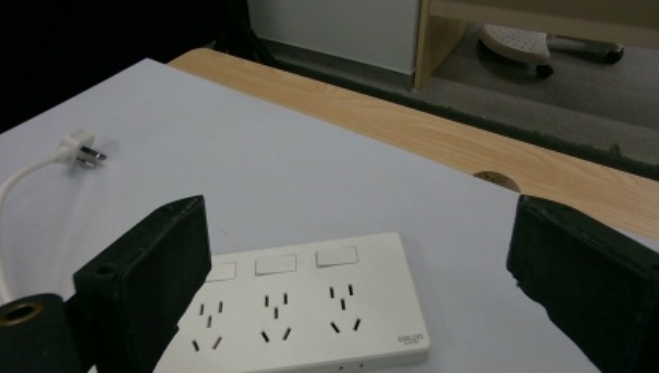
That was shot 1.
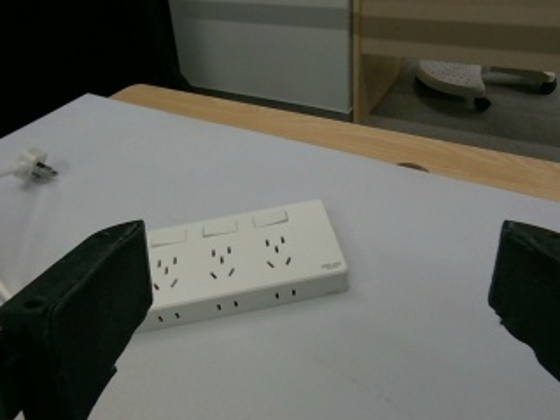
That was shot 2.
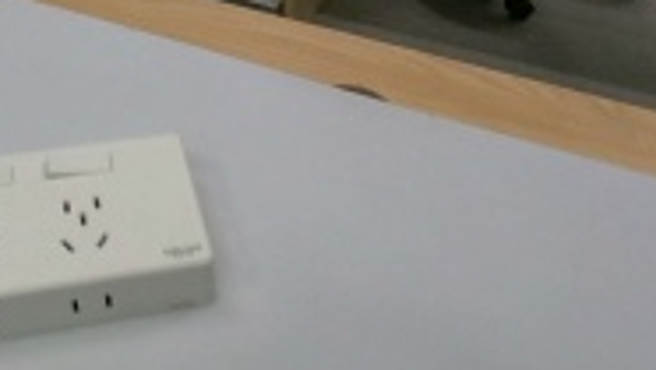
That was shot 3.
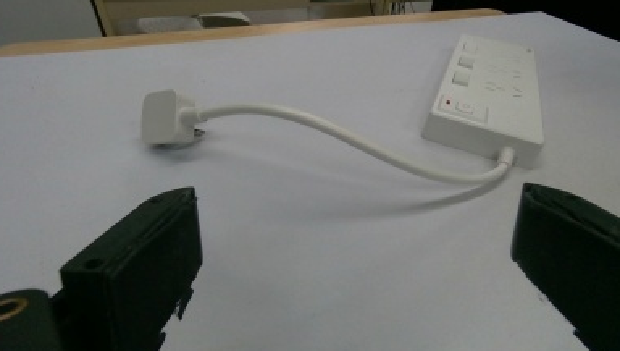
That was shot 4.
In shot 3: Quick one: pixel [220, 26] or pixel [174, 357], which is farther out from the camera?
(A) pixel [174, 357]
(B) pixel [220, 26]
B
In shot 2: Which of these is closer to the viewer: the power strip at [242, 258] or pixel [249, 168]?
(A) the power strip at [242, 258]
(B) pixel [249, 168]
A
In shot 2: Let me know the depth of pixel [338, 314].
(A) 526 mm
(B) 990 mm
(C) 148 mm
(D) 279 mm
D
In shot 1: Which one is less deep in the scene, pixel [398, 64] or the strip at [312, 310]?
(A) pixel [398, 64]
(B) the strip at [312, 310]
B
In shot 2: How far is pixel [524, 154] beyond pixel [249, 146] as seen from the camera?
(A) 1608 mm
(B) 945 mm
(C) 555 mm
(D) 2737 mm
B
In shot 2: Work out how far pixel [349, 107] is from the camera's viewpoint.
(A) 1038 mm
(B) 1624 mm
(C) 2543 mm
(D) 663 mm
B
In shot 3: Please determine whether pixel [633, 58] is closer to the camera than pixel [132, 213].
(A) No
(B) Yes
A
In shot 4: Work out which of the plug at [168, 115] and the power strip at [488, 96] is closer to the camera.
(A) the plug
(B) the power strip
A
